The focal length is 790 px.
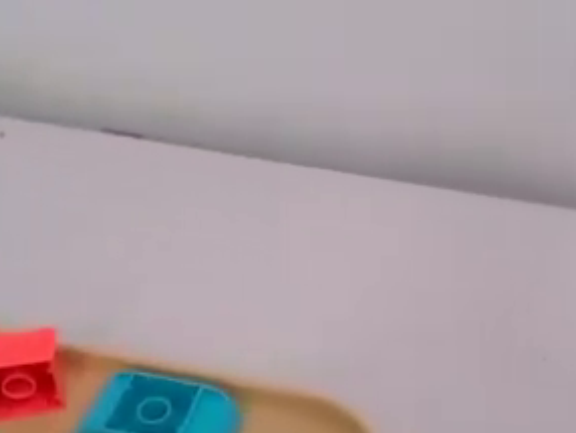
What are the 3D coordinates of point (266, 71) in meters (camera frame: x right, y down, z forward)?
(-0.013, -0.094, 0.514)

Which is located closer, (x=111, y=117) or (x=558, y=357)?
(x=558, y=357)

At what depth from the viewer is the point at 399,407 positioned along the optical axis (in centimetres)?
35.6

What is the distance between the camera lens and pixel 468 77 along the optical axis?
1.549 feet

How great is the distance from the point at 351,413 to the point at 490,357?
8.0cm

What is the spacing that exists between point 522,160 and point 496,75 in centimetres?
6.2

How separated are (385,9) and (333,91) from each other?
0.221 feet

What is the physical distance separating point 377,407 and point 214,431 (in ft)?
0.25

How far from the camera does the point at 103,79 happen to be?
1.825 feet

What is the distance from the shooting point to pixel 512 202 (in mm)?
481

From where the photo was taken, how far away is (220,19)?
1.647 ft

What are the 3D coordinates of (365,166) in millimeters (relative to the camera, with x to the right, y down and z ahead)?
(53, -34, 531)

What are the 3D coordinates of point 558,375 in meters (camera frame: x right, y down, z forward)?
(0.130, 0.077, 0.367)

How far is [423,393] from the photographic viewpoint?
0.36 metres

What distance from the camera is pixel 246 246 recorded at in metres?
0.45

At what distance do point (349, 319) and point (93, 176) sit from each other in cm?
20.1

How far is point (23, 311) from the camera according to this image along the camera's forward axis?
1.367 ft

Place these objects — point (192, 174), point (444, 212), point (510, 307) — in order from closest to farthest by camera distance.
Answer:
point (510, 307)
point (444, 212)
point (192, 174)

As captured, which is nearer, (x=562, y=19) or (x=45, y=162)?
(x=562, y=19)

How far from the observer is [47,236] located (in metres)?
0.46

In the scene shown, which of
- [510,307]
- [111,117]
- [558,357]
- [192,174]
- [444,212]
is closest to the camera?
[558,357]

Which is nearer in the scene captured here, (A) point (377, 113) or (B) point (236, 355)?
(B) point (236, 355)

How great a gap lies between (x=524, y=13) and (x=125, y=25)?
0.838 ft
